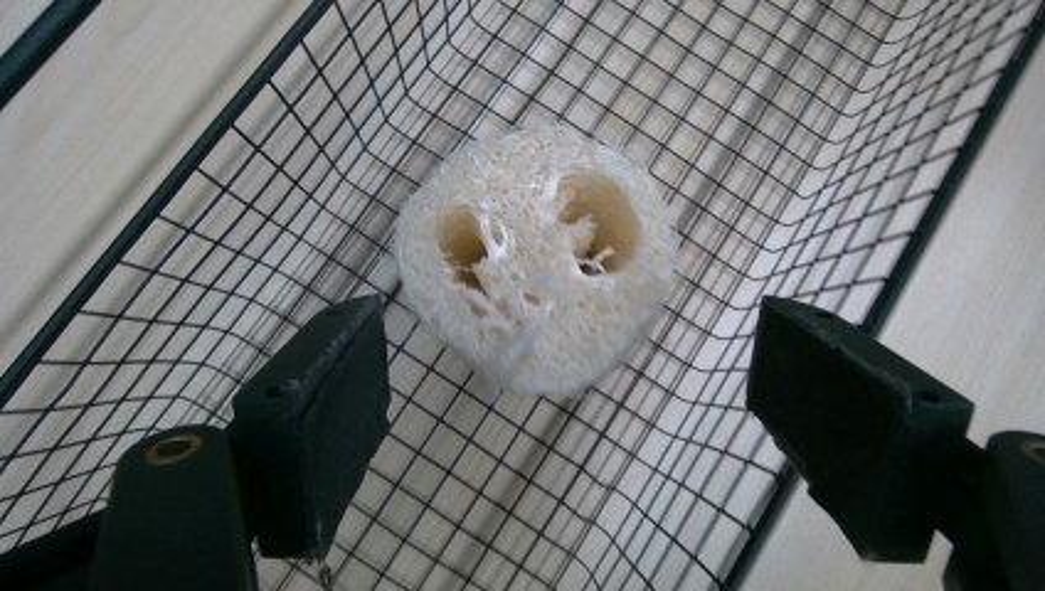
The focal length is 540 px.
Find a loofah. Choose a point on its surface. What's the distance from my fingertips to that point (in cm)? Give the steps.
Where the fingertips would meet: pixel (568, 331), depth ≈ 11.4 cm
Loofah: pixel (536, 259), depth ≈ 11.3 cm
Ahead = object depth − fingertip depth = 11.3 − 11.4 = -0.1 cm
Right of the fingertips ≈ -0.7 cm
Down from the fingertips ≈ -1.5 cm
Straight-line distance = √(ahead² + right² + down²) = √((-0.1)² + (-0.7)² + (-1.5)²) = 1.7 cm
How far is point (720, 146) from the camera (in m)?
0.21
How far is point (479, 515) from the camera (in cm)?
18.4
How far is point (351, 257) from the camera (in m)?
0.19
